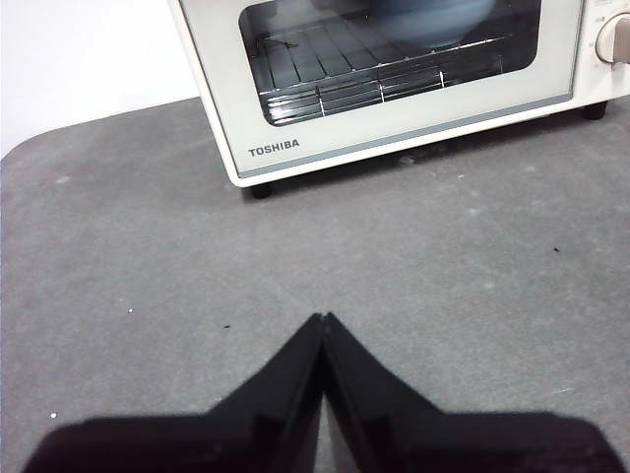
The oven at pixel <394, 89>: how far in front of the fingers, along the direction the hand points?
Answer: About 0.257 m along the axis.
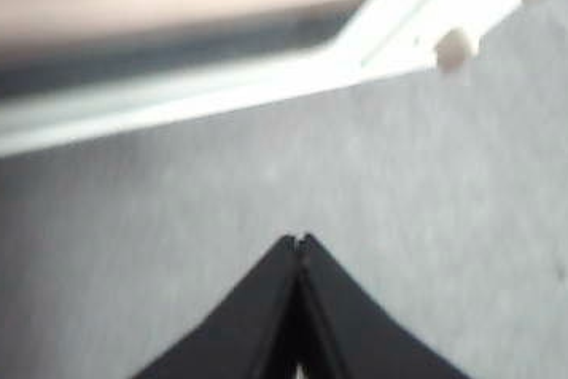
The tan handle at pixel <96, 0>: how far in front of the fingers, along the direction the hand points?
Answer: About 0.068 m along the axis.
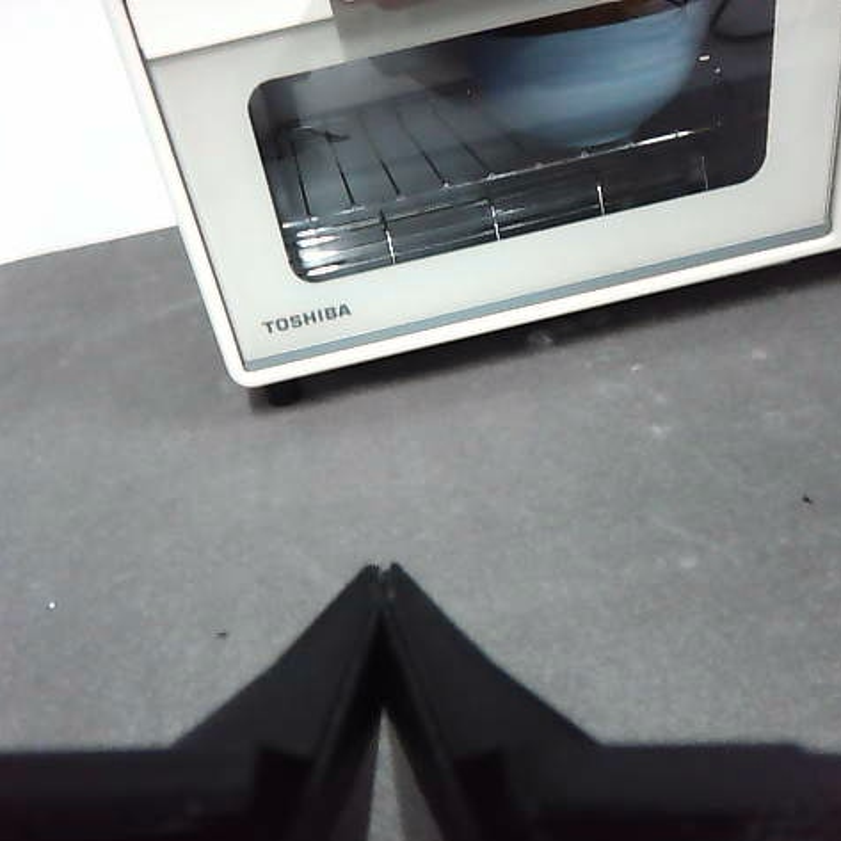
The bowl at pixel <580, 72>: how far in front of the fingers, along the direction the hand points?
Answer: About 0.254 m along the axis.
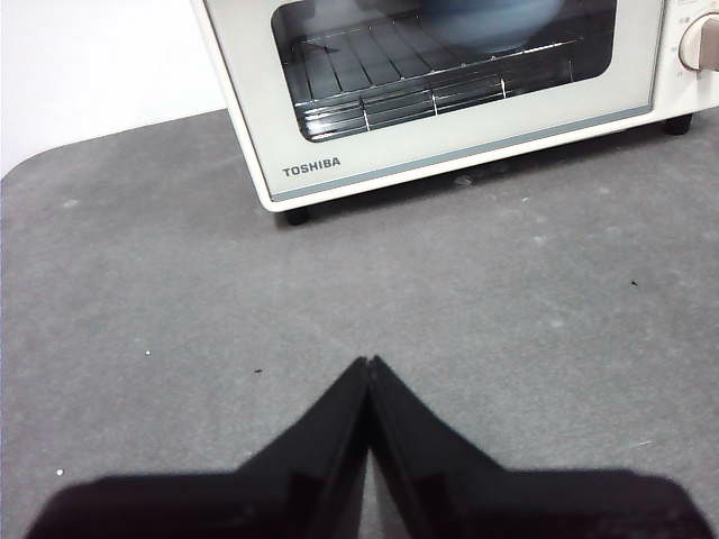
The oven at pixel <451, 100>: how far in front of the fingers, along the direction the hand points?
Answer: About 0.257 m along the axis.
